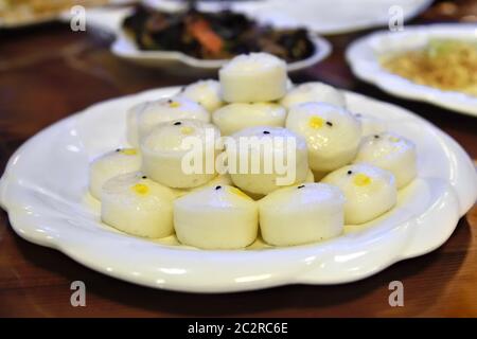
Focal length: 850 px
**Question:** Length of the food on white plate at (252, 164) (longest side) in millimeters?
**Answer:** 220mm

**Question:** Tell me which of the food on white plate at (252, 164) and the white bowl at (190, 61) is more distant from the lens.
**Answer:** the white bowl

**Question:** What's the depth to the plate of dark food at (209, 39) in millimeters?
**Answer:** 847mm

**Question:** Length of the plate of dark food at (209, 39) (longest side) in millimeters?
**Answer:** 213mm

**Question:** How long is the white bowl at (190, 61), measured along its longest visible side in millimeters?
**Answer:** 212mm

